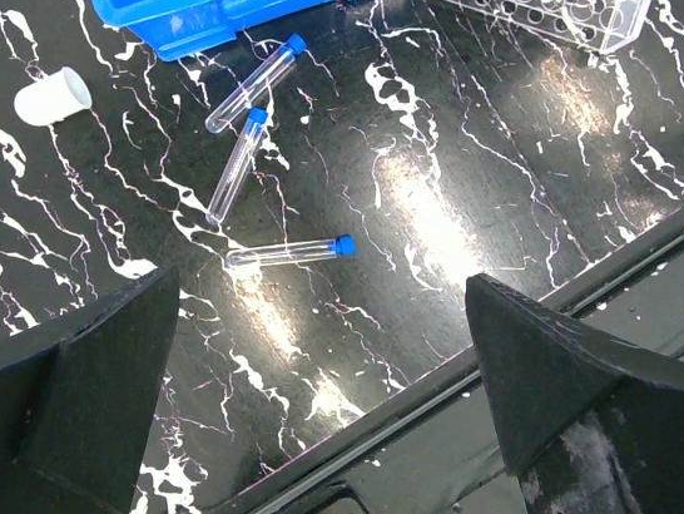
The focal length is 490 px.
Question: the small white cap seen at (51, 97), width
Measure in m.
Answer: 0.029 m.

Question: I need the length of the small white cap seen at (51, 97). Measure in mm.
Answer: 46 mm.

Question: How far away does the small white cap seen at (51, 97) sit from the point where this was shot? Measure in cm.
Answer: 31.3 cm.

